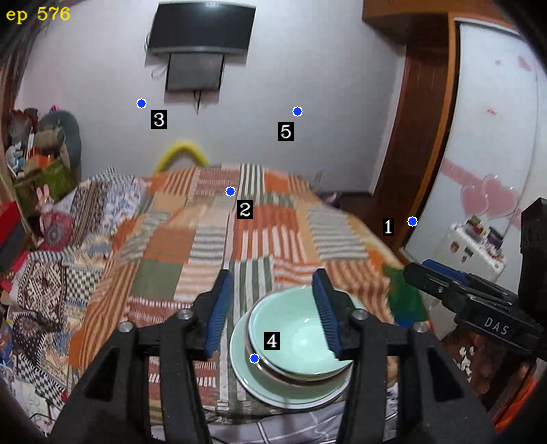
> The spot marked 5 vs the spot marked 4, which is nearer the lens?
It looks like the spot marked 4 is nearer.
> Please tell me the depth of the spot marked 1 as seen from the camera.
Approximately 127.8 cm.
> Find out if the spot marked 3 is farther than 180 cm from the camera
No.
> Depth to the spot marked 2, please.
The depth is 80.8 cm.
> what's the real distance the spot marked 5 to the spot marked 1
I'd say 127.0 cm.
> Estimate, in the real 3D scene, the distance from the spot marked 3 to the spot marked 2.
Close to 112.4 cm.
